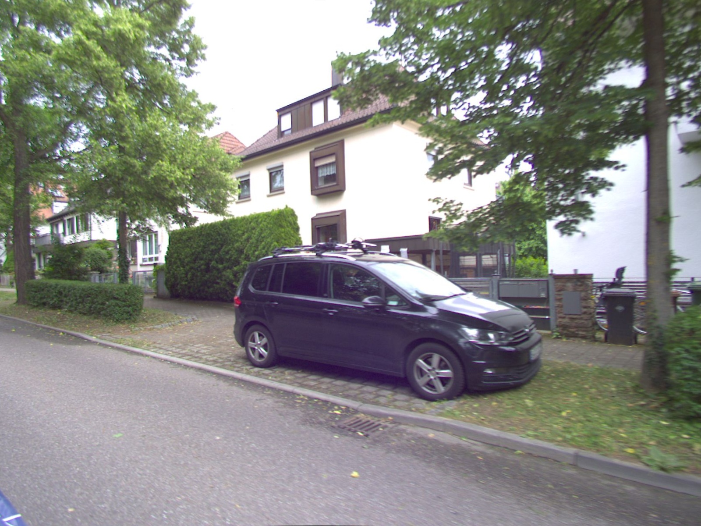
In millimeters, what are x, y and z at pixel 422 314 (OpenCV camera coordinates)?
(781, 548, 4873)

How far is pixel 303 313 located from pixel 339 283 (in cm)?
160

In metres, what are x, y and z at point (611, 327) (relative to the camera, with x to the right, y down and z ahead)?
(4.42, 1.06, 7.73)

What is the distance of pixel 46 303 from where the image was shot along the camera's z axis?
13.3 metres

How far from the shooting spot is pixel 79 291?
1130 centimetres

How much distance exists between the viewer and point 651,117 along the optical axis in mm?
4233

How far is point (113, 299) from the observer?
10.3 metres

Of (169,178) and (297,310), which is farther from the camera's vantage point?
(169,178)

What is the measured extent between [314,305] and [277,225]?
24.6 ft

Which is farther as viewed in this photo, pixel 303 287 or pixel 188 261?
pixel 188 261

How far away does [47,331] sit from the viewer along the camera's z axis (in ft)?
34.3

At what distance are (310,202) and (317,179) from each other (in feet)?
3.43

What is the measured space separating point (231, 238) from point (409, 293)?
10.3 m

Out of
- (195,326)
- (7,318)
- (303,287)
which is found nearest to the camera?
(303,287)

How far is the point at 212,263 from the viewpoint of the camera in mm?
14594

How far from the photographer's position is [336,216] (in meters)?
17.6

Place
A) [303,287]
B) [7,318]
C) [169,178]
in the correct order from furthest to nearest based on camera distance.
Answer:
[7,318] > [169,178] > [303,287]

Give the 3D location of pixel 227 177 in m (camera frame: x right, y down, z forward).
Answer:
(-3.20, -2.14, 11.14)

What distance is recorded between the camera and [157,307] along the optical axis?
14.7 metres

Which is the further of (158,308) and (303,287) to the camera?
(158,308)

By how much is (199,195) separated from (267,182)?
952 centimetres

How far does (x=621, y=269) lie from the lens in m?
9.05

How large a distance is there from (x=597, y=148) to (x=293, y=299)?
3.78m
